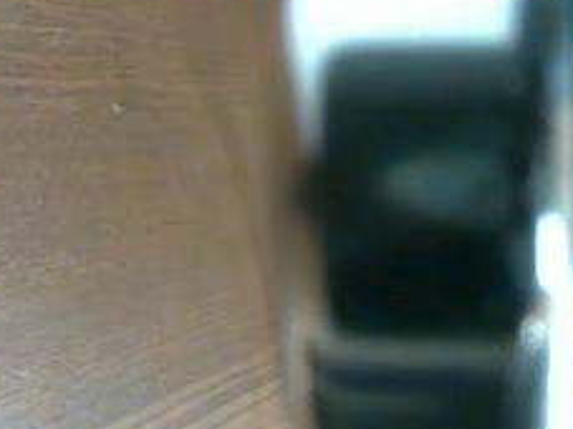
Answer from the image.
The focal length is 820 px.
Prompt: Depth of the surface at (1, 114) from the viewer?
A: 13.9 centimetres
B: 8.8 centimetres
C: 22.0 centimetres
D: 34.6 centimetres
Response: D

Prompt: Depth of the surface at (228, 6) from the viewer?
A: 15.7 centimetres
B: 50.2 centimetres
C: 28.1 centimetres
Response: B

Prompt: Depth of the surface at (18, 185) from the viewer?
A: 73.7 centimetres
B: 155.2 centimetres
C: 35.0 centimetres
D: 327.0 centimetres
Response: C

Prompt: Depth of the surface at (180, 74) from the viewer?
A: 65.5 centimetres
B: 45.3 centimetres
Response: B

